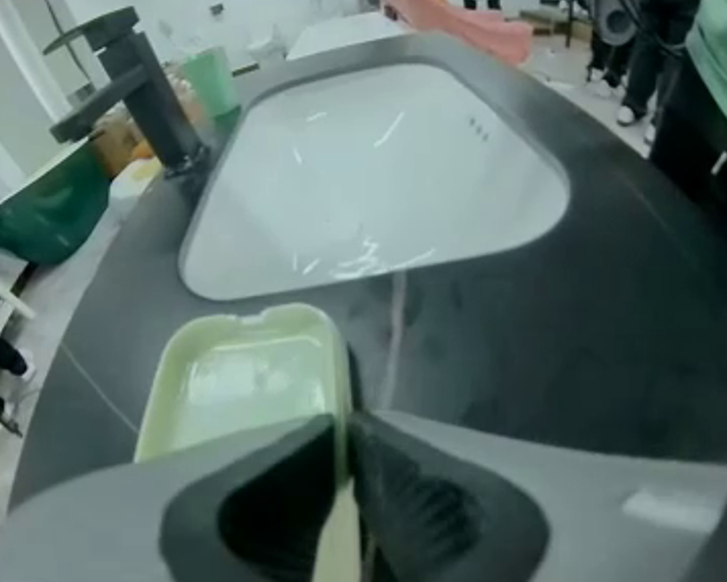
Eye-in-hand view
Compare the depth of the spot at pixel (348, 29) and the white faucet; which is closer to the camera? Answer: not in the image
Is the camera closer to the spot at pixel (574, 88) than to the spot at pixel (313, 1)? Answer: yes
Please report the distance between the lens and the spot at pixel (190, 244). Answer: 8.6in
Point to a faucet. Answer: (135, 82)
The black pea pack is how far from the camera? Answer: not in this picture
